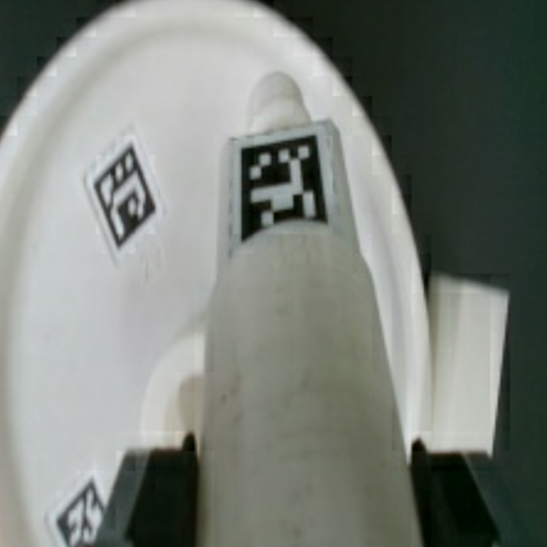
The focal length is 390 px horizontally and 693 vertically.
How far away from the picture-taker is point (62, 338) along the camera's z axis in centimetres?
17.1

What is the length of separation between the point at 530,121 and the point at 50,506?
24.6 cm

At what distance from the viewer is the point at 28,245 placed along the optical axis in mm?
168

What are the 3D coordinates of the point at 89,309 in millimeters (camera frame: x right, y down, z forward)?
(-80, 9, 171)

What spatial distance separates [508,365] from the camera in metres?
0.19

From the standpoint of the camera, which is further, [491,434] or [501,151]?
[501,151]

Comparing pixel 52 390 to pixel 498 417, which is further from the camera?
pixel 498 417

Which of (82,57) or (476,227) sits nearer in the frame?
(82,57)

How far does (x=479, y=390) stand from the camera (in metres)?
0.17

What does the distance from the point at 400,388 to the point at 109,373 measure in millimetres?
130

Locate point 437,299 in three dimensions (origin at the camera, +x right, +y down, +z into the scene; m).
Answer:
(0.075, 0.007, 0.177)

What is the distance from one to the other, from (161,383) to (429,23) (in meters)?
0.15

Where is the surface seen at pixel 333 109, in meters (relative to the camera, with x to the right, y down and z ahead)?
(0.025, -0.039, 0.164)

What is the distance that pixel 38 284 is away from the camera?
169mm

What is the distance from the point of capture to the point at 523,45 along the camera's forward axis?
0.19 meters

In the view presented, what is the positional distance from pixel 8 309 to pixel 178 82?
0.298ft

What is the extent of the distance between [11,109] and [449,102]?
0.652 ft

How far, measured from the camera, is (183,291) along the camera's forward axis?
0.17 metres

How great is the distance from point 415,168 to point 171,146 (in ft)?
0.37

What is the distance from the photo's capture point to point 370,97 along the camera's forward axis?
18.3 centimetres

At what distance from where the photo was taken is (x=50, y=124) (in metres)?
0.16
